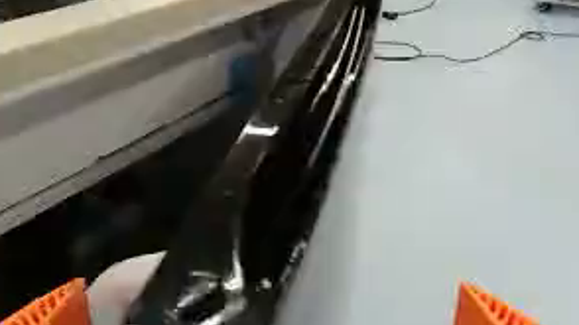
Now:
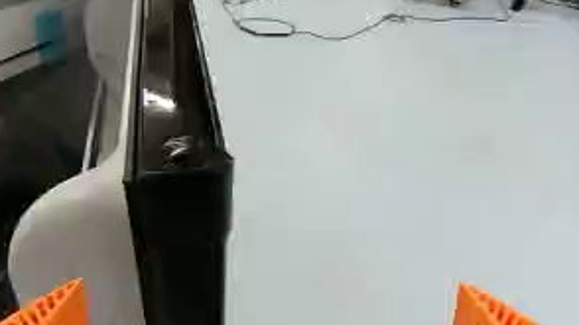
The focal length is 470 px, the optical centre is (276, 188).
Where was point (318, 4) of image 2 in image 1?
[444, 25]
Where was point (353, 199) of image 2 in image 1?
[505, 240]
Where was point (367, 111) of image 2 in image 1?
[510, 139]
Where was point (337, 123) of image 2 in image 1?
[478, 152]
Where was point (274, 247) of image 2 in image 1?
[419, 290]
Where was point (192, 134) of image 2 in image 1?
moved
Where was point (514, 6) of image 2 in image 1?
out of view
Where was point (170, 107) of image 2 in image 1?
moved
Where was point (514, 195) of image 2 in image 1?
out of view
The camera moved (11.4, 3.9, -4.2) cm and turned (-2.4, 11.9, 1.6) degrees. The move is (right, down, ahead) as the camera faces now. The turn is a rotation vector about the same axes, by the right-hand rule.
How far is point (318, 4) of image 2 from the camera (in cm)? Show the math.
Same point in image 1: (444, 25)
Lens distortion: small
Without the rotation = (444, 25) rotated by (2.4, -11.9, -1.6) degrees = (337, 8)
Shift in x = 337 - 318 = 19 px
Pixels from centre = 337 - 276 = 61 px
Depth = (focal length × move right - pixels from centre × move ahead) / shift = (470 × 11.4 - 61 × (-4.2)) / 19 = (5358 - (-256.2)) / 19 = 5614.2 / 19 = 295.5 cm
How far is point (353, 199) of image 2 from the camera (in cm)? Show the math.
Same point in image 1: (505, 240)
Lens distortion: small
Without the rotation = (505, 240) rotated by (2.4, -11.9, -1.6) degrees = (394, 212)
Shift in x = 394 - 353 = 41 px
Pixels from centre = 394 - 276 = 118 px
Depth = (focal length × move right - pixels from centre × move ahead) / shift = (470 × 11.4 - 118 × (-4.2)) / 41 = (5358 - (-495.6)) / 41 = 5853.6 / 41 = 142.8 cm
